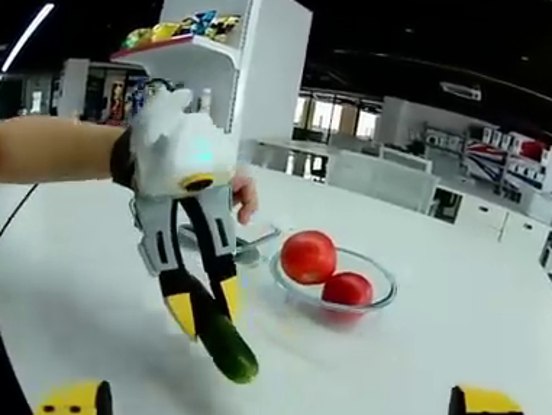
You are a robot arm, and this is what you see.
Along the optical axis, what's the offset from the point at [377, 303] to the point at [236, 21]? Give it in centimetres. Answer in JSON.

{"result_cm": 88.9}

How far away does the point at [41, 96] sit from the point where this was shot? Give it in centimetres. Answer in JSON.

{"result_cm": 480.2}

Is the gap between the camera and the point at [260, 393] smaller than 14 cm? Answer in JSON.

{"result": false}

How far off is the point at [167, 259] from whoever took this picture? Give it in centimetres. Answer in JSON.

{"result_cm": 24.2}

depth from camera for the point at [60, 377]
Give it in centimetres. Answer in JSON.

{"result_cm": 21.1}

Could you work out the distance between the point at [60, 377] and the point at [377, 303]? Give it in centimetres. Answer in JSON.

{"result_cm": 36.2}

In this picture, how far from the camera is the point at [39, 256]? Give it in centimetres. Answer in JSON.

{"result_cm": 41.3}

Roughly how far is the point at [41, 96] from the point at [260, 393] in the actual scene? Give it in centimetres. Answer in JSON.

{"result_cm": 726.6}

